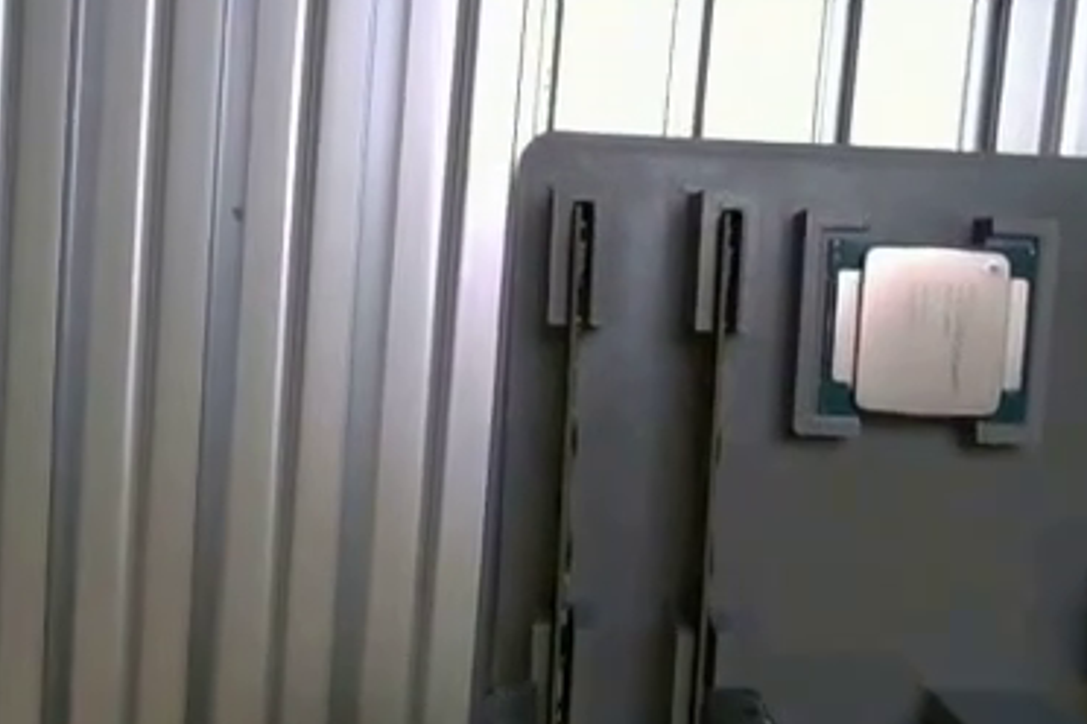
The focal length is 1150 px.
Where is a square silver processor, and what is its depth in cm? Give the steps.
Location: (927, 310)
Edge pixels: (838, 327), (1024, 337)
Apparent size = √((1024 - 838)² + (337 - 327)²) = 186 px
True size ≈ 4.8 cm
Depth = focal length · true size / apparent size = 1150 · 4.8 / 186 = 29.7 cm
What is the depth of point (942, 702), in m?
0.302
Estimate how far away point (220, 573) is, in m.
0.315
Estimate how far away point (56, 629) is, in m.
0.317
